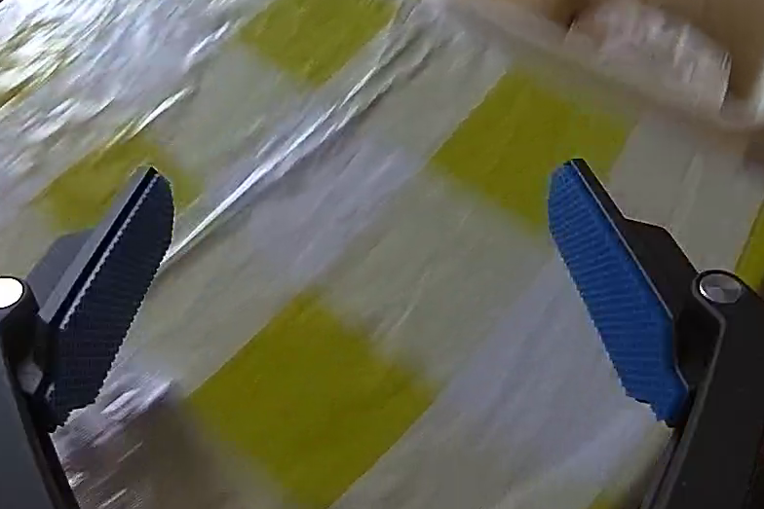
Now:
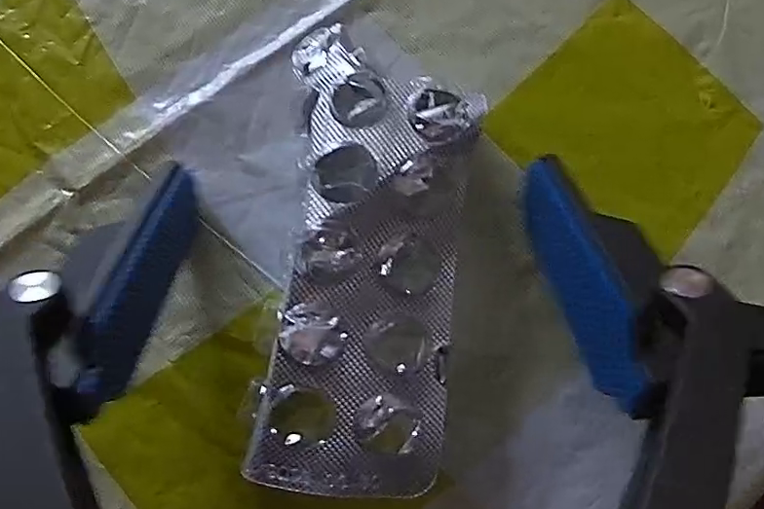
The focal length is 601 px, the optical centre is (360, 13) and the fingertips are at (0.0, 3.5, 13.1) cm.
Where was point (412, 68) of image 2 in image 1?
[140, 365]
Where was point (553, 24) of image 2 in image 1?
[245, 325]
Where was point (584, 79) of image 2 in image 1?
[264, 368]
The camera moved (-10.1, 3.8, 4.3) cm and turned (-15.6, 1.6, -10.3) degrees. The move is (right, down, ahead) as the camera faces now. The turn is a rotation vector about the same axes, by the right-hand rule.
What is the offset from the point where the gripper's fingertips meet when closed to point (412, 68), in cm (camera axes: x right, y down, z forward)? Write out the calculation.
Same point in image 1: (140, 365)
Lens distortion: too large to triangulate
Depth ~ 13.8 cm
Right of the camera = (x - centre x) * depth / focal length = (412 - 360) * 13.8 / 601 = 1.2 cm
Down from the camera = (y - centre y) * depth / focal length = (68 - 13) * 13.8 / 601 = 1.3 cm
From the fingertips = (right, down, depth) - fingertips = (1.2, 1.3, 13.8) - (0.0, 3.5, 13.1) = (1.2, -2.2, 0.7) cm
Would closing now pinch that exact spot? no
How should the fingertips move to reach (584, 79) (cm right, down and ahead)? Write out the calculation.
Same point in image 1: (264, 368)
Lens distortion: too large to triangulate
Depth ~ 13.6 cm
Right of the camera ~ 5.4 cm
Down from the camera ~ 1.6 cm
From the fingertips = (right, down, depth) - fingertips = (5.4, 1.6, 13.6) - (0.0, 3.5, 13.1) = (5.4, -1.9, 0.5) cm
Would closing now pinch that exact spot? no
